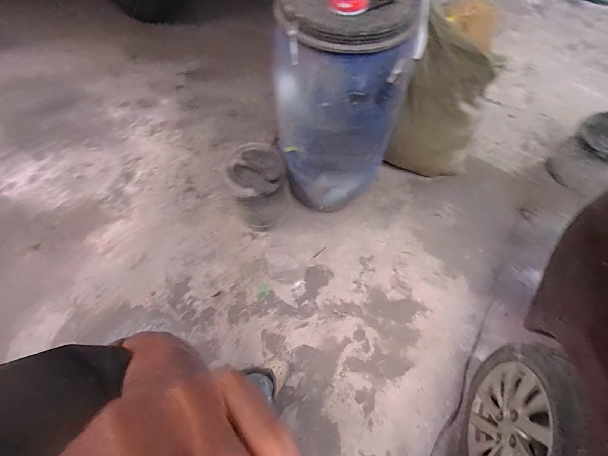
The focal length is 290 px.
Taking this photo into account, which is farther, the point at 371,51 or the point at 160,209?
the point at 160,209

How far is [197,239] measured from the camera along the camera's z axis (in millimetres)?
1497

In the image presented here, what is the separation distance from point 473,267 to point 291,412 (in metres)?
1.11

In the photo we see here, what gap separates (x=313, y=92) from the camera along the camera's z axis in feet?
3.02

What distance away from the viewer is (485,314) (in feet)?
4.47

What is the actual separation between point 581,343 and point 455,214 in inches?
35.70

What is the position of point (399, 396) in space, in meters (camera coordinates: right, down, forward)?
(0.402, 0.714, 1.243)

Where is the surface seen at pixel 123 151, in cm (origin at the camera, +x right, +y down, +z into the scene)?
(-108.5, -45.9, 176.5)

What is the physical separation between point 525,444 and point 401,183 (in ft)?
3.96

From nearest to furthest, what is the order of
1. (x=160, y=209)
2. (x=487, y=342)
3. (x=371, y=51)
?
(x=371, y=51), (x=487, y=342), (x=160, y=209)

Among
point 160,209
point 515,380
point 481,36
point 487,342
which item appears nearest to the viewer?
point 515,380

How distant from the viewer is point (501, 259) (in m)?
1.49

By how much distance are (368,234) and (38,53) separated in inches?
83.31

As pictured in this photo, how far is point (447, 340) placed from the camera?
1.33 m

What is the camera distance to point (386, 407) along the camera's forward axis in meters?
1.23

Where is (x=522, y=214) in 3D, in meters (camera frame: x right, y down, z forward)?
(1.186, -0.072, 1.599)

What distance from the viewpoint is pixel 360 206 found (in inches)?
63.46

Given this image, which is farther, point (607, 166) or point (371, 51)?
point (607, 166)

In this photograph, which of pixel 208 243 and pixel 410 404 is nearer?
pixel 410 404

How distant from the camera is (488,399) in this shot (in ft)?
3.52

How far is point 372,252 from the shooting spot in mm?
1521

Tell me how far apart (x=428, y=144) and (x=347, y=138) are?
2.240 ft

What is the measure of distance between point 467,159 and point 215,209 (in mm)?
1427
